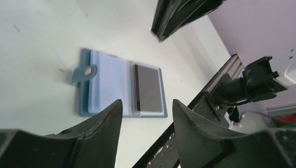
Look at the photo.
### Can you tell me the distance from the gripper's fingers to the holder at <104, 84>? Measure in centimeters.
10.0 cm

